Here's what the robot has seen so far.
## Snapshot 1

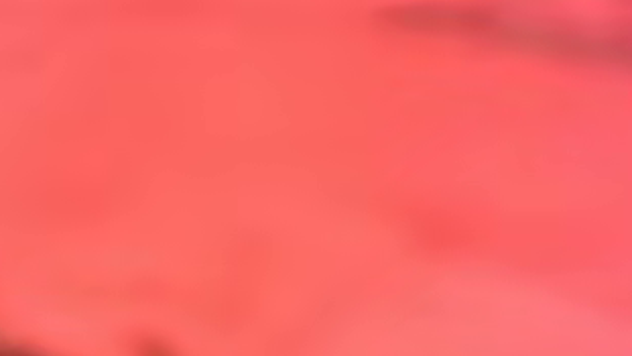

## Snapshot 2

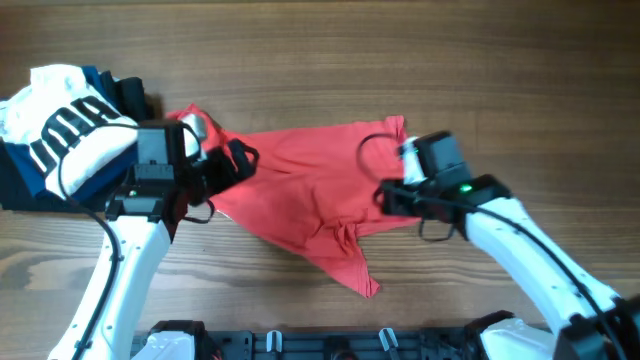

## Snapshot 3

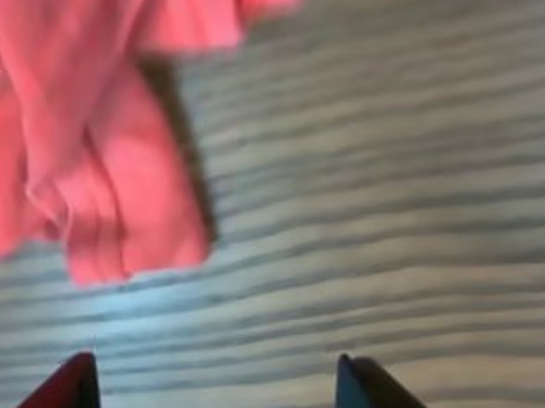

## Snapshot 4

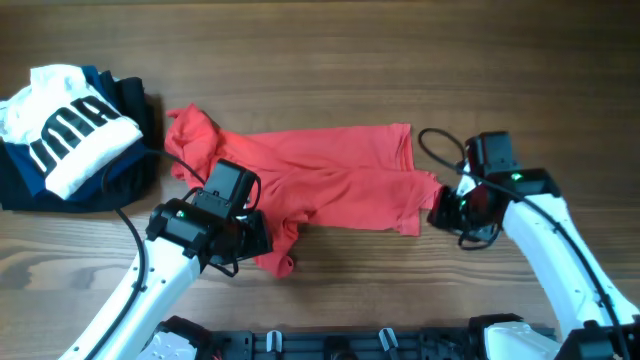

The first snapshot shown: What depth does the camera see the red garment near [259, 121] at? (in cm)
Roughly 16.2 centimeters from the viewpoint.
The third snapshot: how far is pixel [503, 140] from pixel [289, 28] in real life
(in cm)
5.5 centimeters
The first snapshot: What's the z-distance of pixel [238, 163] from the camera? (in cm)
16.4 centimeters or so.
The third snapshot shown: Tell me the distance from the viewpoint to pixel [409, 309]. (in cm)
It's 16.4 centimeters away.
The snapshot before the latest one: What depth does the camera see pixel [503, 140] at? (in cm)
Roughly 13.9 centimeters from the viewpoint.
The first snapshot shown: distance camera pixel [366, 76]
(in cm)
The camera is 15.6 centimeters from pixel [366, 76].
